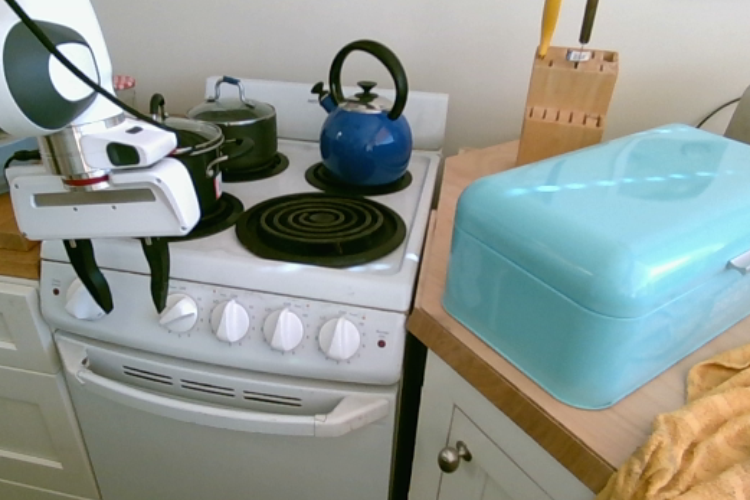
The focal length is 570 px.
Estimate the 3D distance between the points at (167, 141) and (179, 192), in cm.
5.2
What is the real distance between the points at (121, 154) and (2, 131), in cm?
10.6
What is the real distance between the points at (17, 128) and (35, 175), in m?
0.143
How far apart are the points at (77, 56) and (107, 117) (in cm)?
8.5
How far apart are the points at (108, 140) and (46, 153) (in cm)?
6.4
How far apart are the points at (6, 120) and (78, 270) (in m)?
0.230
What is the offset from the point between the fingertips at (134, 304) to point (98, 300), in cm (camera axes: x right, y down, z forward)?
-3.9, -0.6, -0.7
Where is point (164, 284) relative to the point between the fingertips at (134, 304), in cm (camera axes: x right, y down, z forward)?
4.3, -2.5, -2.7
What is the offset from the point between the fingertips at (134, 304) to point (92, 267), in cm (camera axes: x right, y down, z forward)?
-4.2, -4.4, -1.6
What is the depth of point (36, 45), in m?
0.426
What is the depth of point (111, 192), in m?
0.576
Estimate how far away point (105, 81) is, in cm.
54.1
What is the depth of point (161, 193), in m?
0.561
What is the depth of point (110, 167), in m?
0.543
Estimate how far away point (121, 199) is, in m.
0.574
